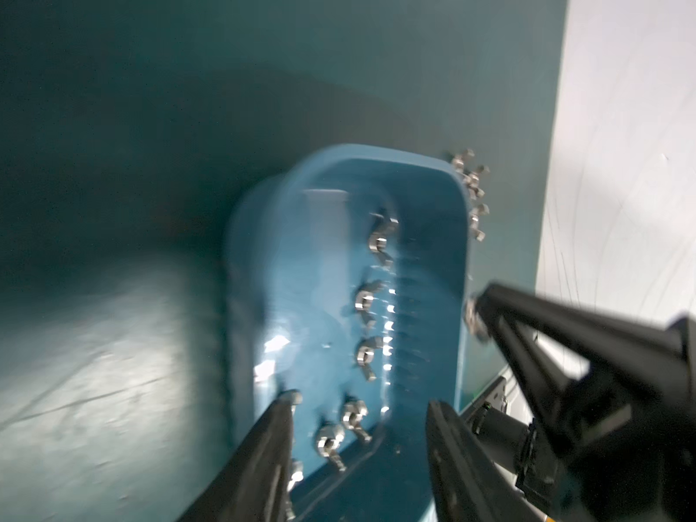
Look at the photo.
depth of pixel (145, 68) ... 123 millimetres
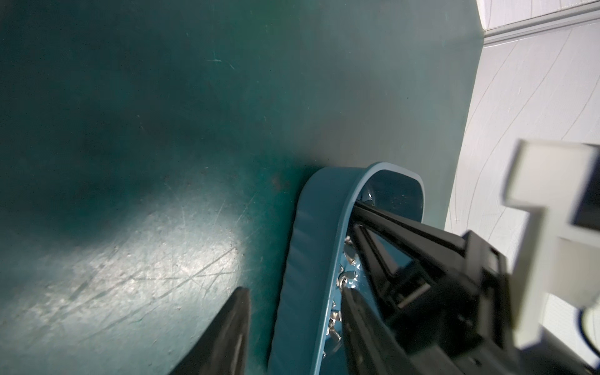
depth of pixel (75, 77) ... 93 millimetres
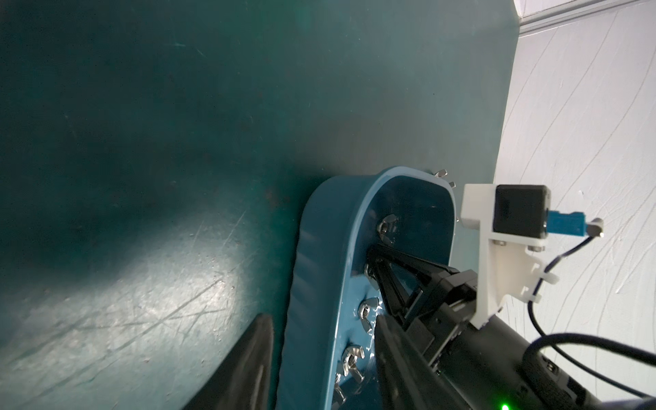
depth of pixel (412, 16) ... 245 millimetres
